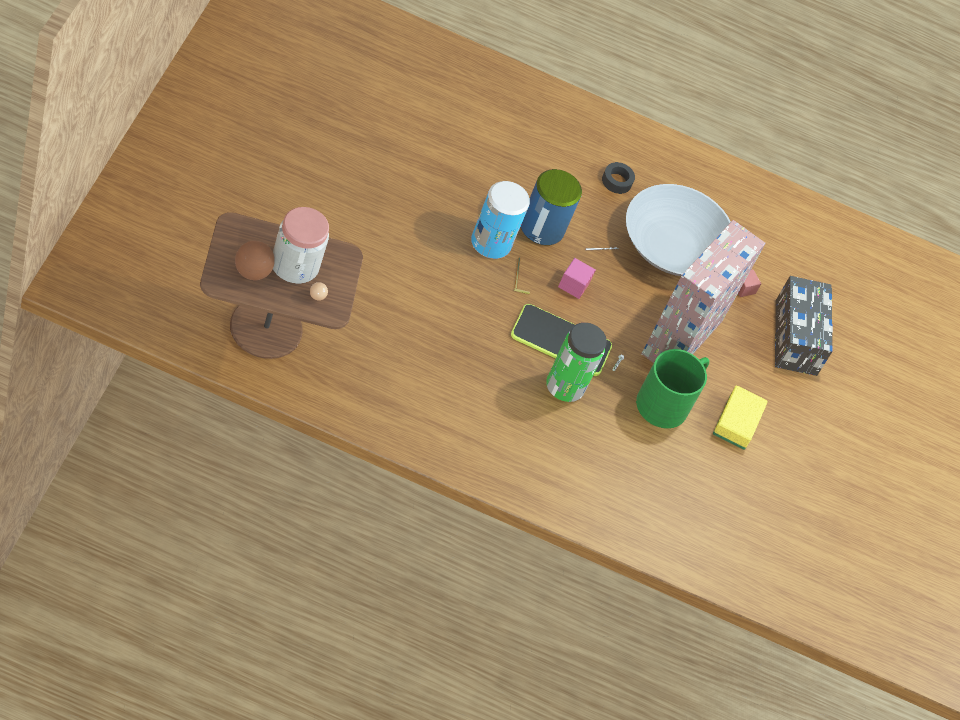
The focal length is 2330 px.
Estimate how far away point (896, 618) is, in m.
3.473
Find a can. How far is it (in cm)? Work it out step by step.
Location: (500, 219)
Endpoints: (481, 212), (519, 227)
Apparent size = sqrt((519 - 481)^2 + (227 - 212)^2) = 41 px
Actual size ≈ 6.4 cm
Depth = focal length * actual size / apparent size = 2330 * 6.4 / 41 = 363.7 cm
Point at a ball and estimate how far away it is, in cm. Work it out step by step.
Location: (254, 260)
Endpoints: (235, 260), (274, 260)
Apparent size = 274 - 235 = 39 px
Actual size ≈ 5.5 cm
Depth = focal length * actual size / apparent size = 2330 * 5.5 / 39 = 328.6 cm
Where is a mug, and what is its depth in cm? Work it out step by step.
Location: (672, 388)
Endpoints: (652, 424), (690, 353)
Apparent size = sqrt((690 - 652)^2 + (424 - 353)^2) = 81 px
Actual size ≈ 12.4 cm
Depth = focal length * actual size / apparent size = 2330 * 12.4 / 81 = 356.7 cm
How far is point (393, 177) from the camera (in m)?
3.723
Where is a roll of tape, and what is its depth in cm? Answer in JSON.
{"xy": [621, 171], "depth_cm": 383.3}
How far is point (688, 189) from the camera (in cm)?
379.6
